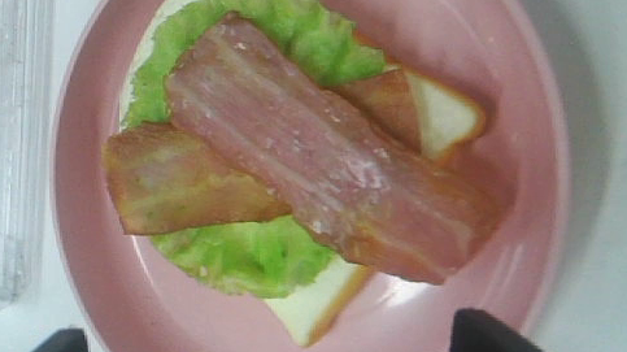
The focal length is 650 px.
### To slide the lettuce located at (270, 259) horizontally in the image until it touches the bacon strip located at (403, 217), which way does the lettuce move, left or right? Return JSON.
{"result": "right"}

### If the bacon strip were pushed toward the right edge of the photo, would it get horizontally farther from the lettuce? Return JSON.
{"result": "yes"}

